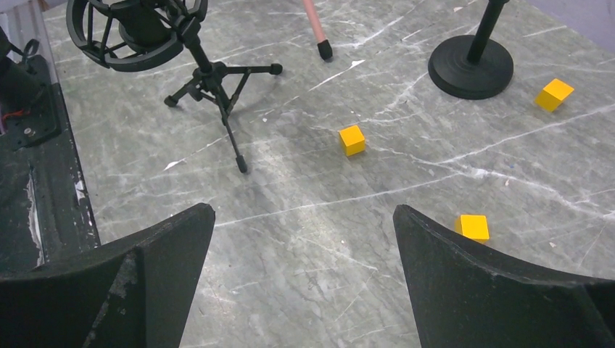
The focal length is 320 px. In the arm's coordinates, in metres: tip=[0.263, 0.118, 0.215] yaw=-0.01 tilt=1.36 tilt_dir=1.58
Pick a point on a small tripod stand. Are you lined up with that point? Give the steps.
Small tripod stand: pixel (210, 72)
Spot straight below the gripper: (329, 282)
Error right in the picture ≈ -0.130 m
Error up in the picture ≈ 0.227 m
Picture right, in the arm's axes = (cos(yaw), sin(yaw)) = (cos(-0.01), sin(-0.01)) = (1.000, -0.010)
Picture up, in the arm's axes = (-sin(yaw), cos(yaw)) = (0.010, 1.000)
Move = error right × picture right + error up × picture up = -0.130 × (1.000, -0.010) + 0.227 × (0.010, 1.000) = (-0.128, 0.228) m
New position = tip + move = (0.263, 0.118) + (-0.128, 0.228) = (0.135, 0.346) m
Distance to move = √((-0.128)² + 0.228²) = 0.261 m
Lined up (within 0.02 m)? 0.261 ≥ 0.02, so no
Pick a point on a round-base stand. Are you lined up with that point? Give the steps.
Round-base stand: pixel (477, 81)
Spot straight below the gripper: (329, 282)
Error right in the picture ≈ 0.204 m
Error up in the picture ≈ 0.246 m
Picture right, in the arm's axes = (cos(yaw), sin(yaw)) = (cos(-0.01), sin(-0.01)) = (1.000, -0.010)
Picture up, in the arm's axes = (-sin(yaw), cos(yaw)) = (0.010, 1.000)
Move = error right × picture right + error up × picture up = 0.204 × (1.000, -0.010) + 0.246 × (0.010, 1.000) = (0.206, 0.244) m
New position = tip + move = (0.263, 0.118) + (0.206, 0.244) = (0.469, 0.362) m
Distance to move = √(0.206² + 0.244²) = 0.319 m
Lined up (within 0.02 m)? 0.319 ≥ 0.02, so no
